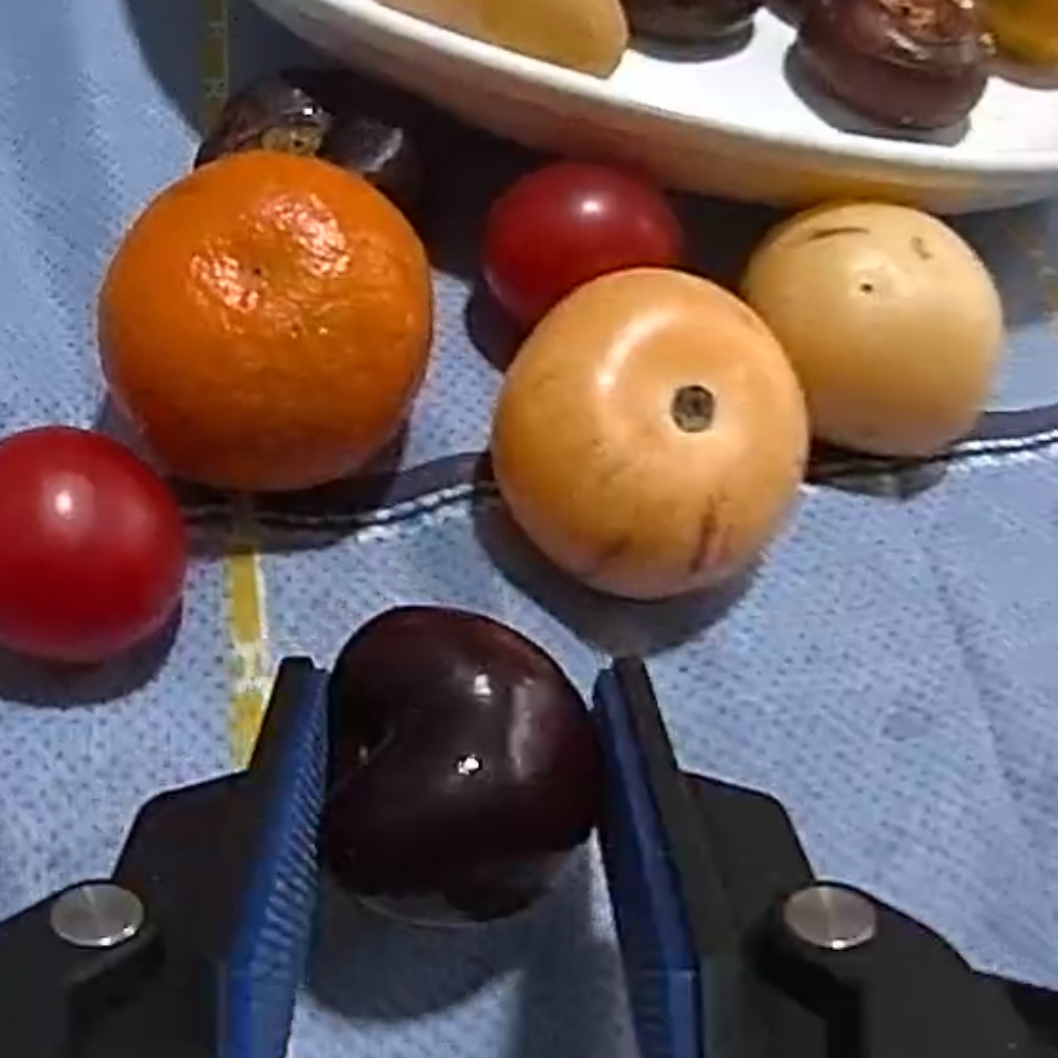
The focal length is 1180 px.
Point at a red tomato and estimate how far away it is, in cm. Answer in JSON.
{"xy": [67, 540], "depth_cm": 13.1}
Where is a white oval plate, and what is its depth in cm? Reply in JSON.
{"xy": [734, 128], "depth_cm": 16.6}
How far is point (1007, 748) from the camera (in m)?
0.15
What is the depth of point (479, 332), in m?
0.19
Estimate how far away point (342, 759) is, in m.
0.11
